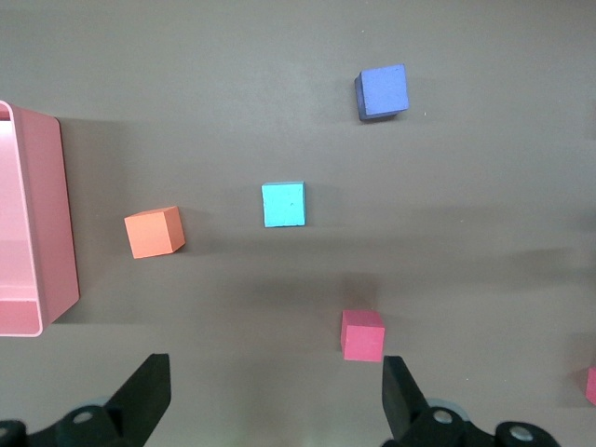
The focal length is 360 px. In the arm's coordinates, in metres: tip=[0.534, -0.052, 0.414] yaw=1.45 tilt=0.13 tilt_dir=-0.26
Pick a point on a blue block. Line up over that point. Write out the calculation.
Blue block: pixel (382, 88)
Going straight down, the gripper lands at: (298, 215)
Gap right in the image ≈ 0.117 m
Gap up in the image ≈ 0.170 m
Image right, in the arm's axes = (cos(yaw), sin(yaw)) = (cos(1.45), sin(1.45)) = (0.121, 0.993)
Image up, in the arm's axes = (-sin(yaw), cos(yaw)) = (-0.993, 0.121)
Move = gap right × image right + gap up × image up = 0.117 × (0.121, 0.993) + 0.170 × (-0.993, 0.121) = (-0.155, 0.137) m
Target = tip + move = (0.534, -0.052) + (-0.155, 0.137) = (0.379, 0.085) m
Distance to move = √((-0.155)² + 0.137²) = 0.207 m
Already lined up (within 0.02 m)? 0.207 ≥ 0.02, so no
